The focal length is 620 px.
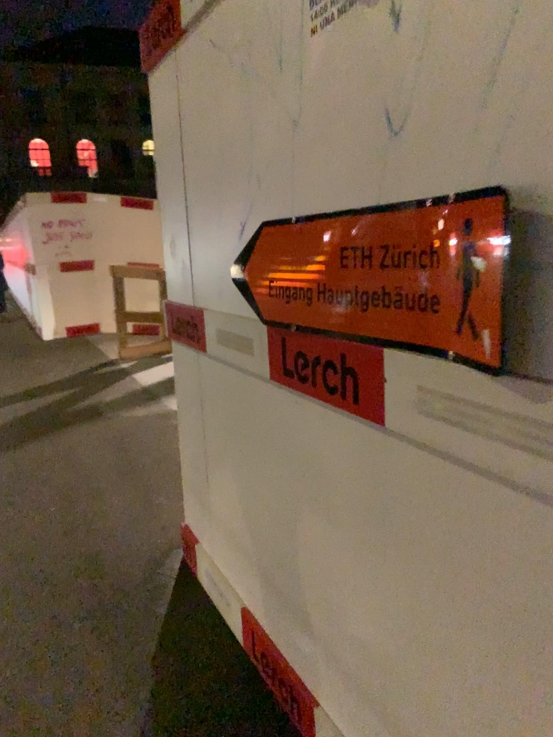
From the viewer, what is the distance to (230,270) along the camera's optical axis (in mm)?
1663

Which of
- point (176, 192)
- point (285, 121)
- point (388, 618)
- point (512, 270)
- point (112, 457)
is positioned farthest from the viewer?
point (112, 457)

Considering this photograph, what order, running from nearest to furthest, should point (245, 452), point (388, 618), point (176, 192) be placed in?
point (388, 618)
point (245, 452)
point (176, 192)

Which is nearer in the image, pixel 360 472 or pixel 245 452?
pixel 360 472

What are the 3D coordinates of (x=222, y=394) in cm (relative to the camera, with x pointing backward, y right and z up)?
(-200, -17, -11)

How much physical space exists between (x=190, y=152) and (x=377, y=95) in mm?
1041

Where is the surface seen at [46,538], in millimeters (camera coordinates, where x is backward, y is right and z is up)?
(-2912, -1080, -839)

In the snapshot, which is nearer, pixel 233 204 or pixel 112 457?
pixel 233 204

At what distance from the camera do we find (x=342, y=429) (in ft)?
4.30

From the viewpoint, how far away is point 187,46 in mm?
1855

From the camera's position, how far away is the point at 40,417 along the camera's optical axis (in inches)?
196

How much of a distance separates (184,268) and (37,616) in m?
1.41

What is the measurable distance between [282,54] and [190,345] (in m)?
1.12

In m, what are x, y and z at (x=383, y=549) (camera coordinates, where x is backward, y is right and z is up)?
(-1.23, 0.21, -0.38)

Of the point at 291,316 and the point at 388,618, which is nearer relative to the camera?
the point at 388,618

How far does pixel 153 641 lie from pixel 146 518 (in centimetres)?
99

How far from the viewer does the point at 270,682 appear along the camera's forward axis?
5.91 ft

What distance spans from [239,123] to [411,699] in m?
1.36

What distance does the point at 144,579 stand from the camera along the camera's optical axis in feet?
8.22

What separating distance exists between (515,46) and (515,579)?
2.37 ft

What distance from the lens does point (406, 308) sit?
1.04m

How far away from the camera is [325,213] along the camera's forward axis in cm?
125

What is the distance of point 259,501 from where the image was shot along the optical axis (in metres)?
1.79
